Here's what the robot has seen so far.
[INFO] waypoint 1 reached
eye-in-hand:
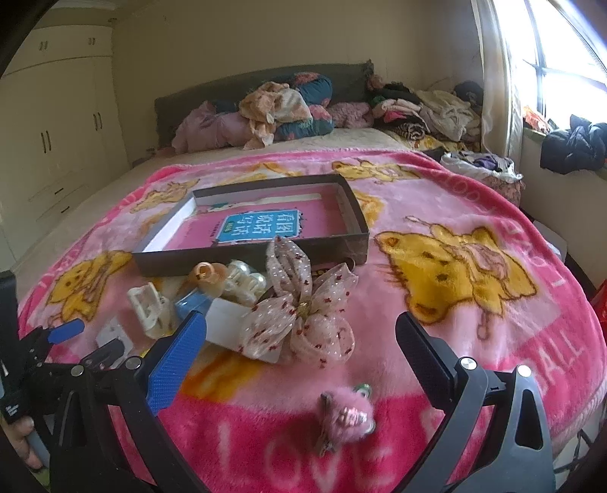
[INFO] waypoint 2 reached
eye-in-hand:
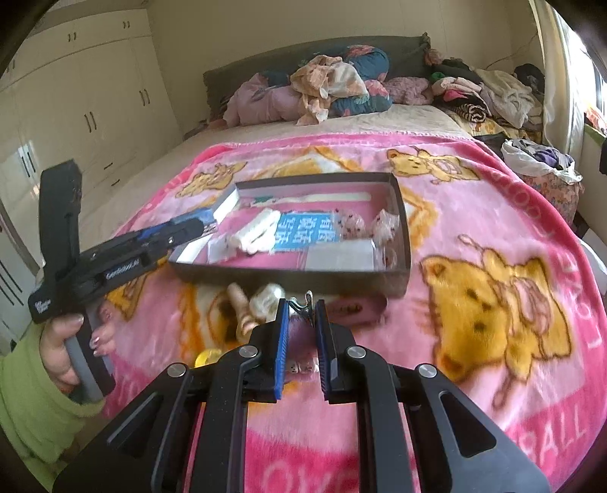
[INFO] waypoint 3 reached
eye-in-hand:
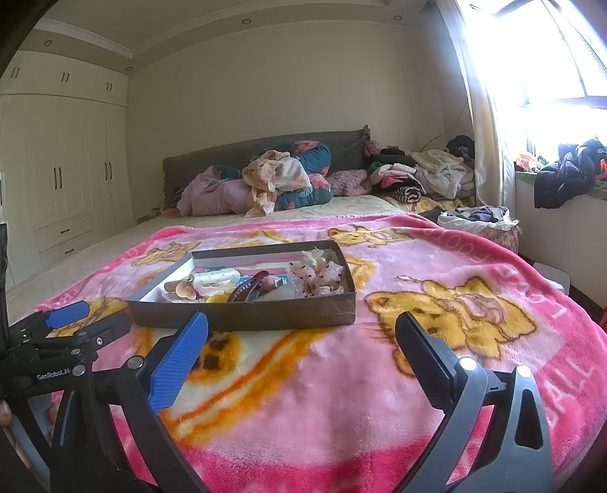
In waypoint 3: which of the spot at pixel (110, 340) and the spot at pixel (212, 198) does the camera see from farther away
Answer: the spot at pixel (212, 198)
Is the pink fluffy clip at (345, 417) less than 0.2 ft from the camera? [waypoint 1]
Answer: no
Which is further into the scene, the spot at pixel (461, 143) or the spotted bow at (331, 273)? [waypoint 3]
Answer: The spot at pixel (461, 143).
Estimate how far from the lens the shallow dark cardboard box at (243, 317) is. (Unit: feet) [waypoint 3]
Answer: That's 0.8 ft.
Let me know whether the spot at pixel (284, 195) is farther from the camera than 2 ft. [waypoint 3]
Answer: yes
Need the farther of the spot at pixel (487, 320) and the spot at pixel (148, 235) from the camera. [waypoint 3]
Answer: I think the spot at pixel (148, 235).
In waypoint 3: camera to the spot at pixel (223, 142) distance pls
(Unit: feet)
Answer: 7.2 ft or so.
